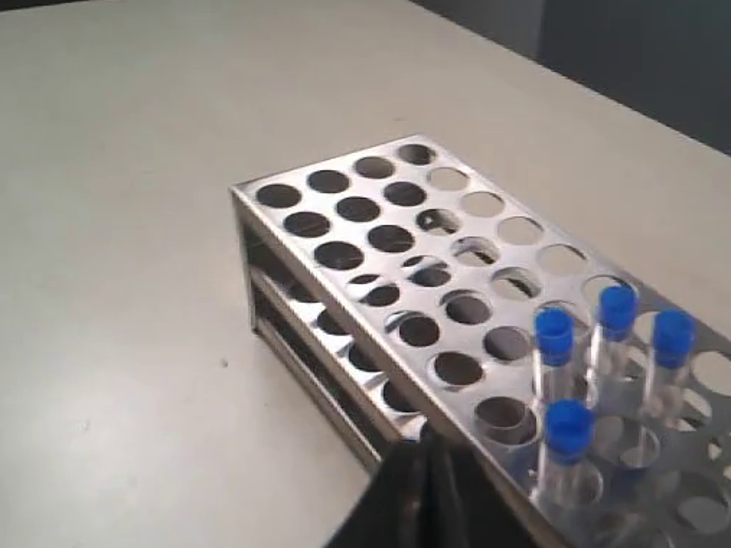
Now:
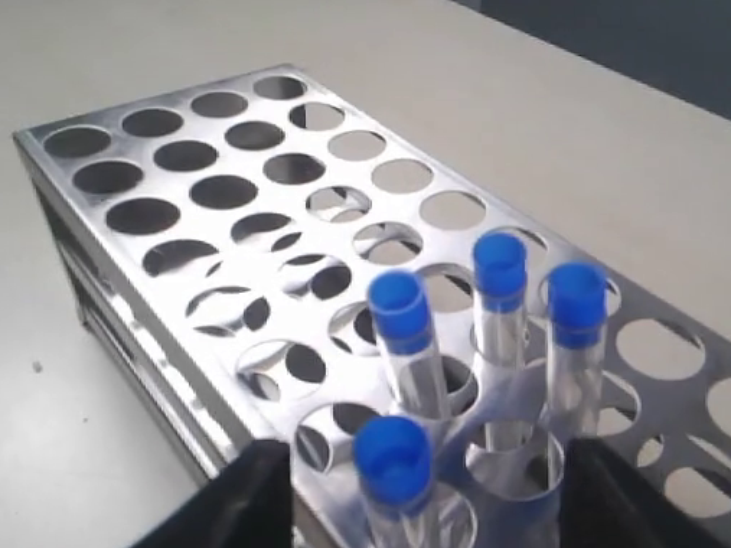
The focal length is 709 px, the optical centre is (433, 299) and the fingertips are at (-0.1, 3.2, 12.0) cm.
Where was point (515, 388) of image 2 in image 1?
[619, 394]
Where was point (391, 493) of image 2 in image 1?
[565, 448]
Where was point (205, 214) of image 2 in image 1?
[381, 255]
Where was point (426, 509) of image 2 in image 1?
[580, 463]
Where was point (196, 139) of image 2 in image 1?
[362, 195]
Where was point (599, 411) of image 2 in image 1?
[677, 416]
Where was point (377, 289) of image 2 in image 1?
[539, 320]
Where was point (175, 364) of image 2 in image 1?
[378, 365]
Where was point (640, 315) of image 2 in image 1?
[709, 347]
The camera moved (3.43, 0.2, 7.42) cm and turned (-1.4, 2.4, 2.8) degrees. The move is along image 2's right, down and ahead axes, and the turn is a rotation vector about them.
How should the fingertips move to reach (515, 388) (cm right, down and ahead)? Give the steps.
In image 1: (619, 394)
Lens distortion: small
Without the rotation = (619, 394) rotated by (1.4, -2.4, -2.8) degrees = (591, 367)
Shift in x = 591 - 515 = 76 px
Pixels from centre = 591 - 433 = 158 px
Depth = (focal length × move right - pixels from centre × move ahead) / shift = (709 × 3.43 - 158 × 7.42) / 76 = (2431.87 - 1172.36) / 76 = 1259.51 / 76 = 16.6 cm
Right of the camera = (x - centre x) × depth / focal length = (515 - 433) × 16.6 / 709 = 1.9 cm
Down from the camera = (y - centre y) × depth / focal length = (388 - 299) × 16.6 / 709 = 2.1 cm
From the fingertips = (right, down, depth) - fingertips = (1.9, 2.1, 16.6) - (-0.1, 3.2, 12.0) = (2.0, -1.1, 4.6) cm
Is that point where the fingertips would close? no
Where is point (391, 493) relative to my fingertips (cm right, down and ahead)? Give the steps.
In image 1: (565, 448)
Lens distortion: small
Without the rotation = (565, 448) rotated by (1.4, -2.4, -2.8) degrees = (541, 423)
Shift in x = 541 - 391 = 150 px
Pixels from centre = 541 - 433 = 108 px
Depth = (focal length × move right - pixels from centre × move ahead) / shift = (709 × 3.43 - 108 × 7.42) / 150 = (2431.87 - 801.36) / 150 = 1630.51 / 150 = 10.9 cm
Right of the camera = (x - centre x) × depth / focal length = (391 - 433) × 10.9 / 709 = -0.6 cm
Down from the camera = (y - centre y) × depth / focal length = (493 - 299) × 10.9 / 709 = 3.0 cm
From the fingertips = (right, down, depth) - fingertips = (-0.6, 3.0, 10.9) - (-0.1, 3.2, 12.0) = (-0.5, -0.2, -1.1) cm
Is that point where the fingertips would close? yes
